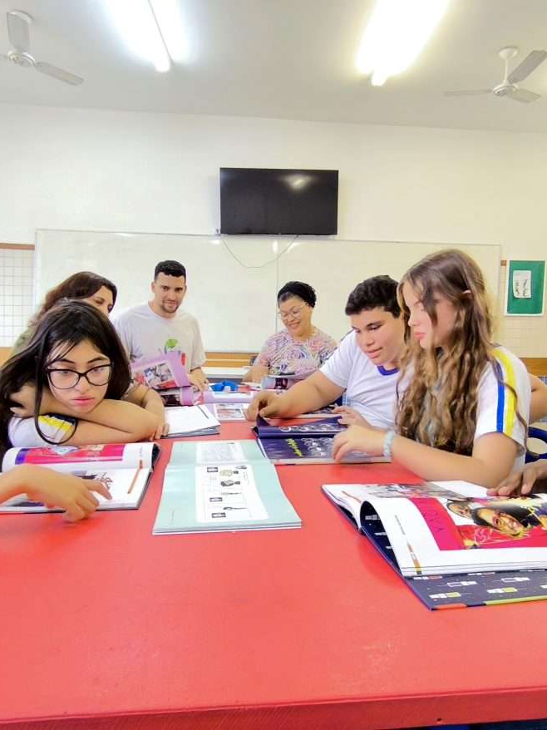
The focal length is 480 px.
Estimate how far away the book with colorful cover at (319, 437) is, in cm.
137.4
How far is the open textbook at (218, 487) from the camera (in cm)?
90.6
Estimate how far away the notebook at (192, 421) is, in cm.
161.9
